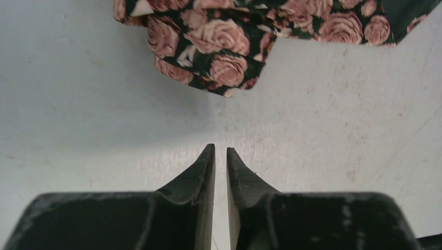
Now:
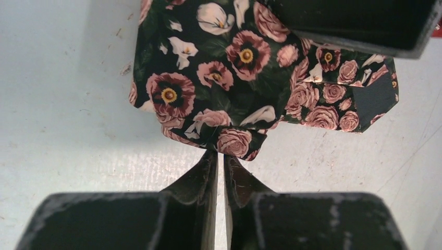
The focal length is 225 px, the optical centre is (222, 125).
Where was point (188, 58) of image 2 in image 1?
out of view
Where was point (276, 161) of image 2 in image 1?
[289, 88]
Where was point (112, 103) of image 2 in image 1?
[93, 26]
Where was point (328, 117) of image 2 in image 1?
[348, 27]
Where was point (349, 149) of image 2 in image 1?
[379, 70]
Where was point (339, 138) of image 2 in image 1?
[365, 57]
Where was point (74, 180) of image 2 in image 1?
[71, 117]
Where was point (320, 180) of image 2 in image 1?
[347, 111]
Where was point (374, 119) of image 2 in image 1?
[411, 24]
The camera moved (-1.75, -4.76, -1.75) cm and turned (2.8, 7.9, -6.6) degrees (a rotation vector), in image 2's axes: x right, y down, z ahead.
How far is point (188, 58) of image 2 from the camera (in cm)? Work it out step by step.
Match in image 1: out of view, so can't triangulate
Depth ≈ 10.2 cm
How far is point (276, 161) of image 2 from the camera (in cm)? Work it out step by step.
Match in image 1: (289, 88)
Lens distortion: small
Without the rotation = (289, 88) rotated by (-2.8, -7.9, 6.6) degrees = (259, 106)
Parallax in y = 106 − 161 = -55 px
Pixels from centre = 106 − 125 = -19 px
Depth = (focal length × move down − pixels from centre × move ahead) ÷ parallax = (225 × (-4.76) − (-19) × (-1.75)) ÷ (-55) = (-1071 − 33.25) ÷ (-55) = -1104.25 ÷ (-55) = 20.1 cm
